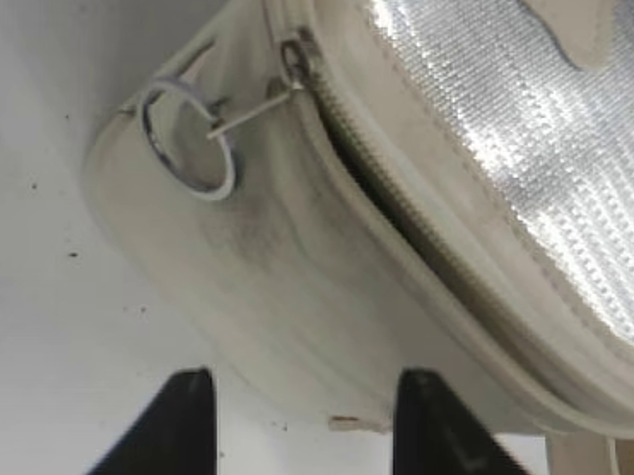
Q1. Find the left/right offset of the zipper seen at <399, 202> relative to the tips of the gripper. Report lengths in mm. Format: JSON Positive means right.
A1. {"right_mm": 18}

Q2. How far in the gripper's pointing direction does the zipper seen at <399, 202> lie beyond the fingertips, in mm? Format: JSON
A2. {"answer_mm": 49}

